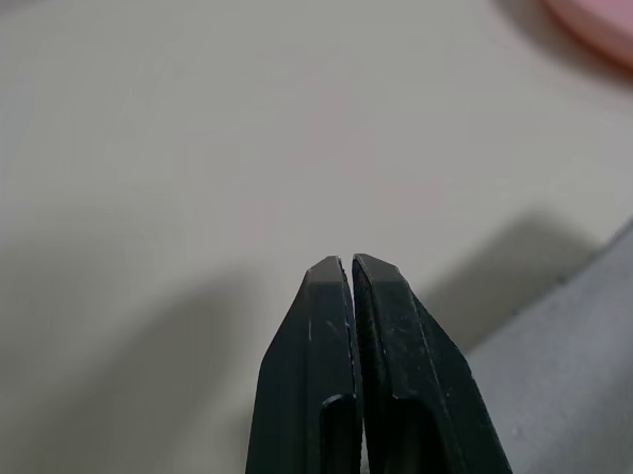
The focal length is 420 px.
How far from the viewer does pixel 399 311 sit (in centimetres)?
7.2

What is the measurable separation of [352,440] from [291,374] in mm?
13

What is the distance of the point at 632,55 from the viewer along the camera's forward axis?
0.21 m

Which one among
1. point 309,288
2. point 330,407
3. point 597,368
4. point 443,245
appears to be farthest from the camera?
point 443,245

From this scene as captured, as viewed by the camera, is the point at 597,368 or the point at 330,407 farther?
the point at 597,368

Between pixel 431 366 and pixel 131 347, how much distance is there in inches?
4.16

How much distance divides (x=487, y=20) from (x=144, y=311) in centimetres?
24.3

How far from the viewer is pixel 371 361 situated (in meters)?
0.07

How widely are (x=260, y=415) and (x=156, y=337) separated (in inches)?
3.50

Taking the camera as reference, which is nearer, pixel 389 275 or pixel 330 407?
pixel 330 407

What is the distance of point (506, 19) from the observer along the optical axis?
0.806 ft

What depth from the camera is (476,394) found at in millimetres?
63

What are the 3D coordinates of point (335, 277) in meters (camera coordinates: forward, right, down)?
(0.082, 0.004, 0.008)

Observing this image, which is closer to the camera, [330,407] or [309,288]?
[330,407]

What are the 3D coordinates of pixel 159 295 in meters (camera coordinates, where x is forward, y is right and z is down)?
(0.144, -0.054, 0.020)

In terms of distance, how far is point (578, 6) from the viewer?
0.700 ft

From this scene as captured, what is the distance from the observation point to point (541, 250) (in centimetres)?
16.2

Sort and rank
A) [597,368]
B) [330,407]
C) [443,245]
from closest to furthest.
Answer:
[330,407], [597,368], [443,245]

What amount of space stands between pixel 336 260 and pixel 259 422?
0.04 meters

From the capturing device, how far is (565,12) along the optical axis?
22.1cm

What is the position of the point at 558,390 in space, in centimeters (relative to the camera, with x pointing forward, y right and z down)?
(11.6, 6.7, 4.2)

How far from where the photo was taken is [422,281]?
15.5cm
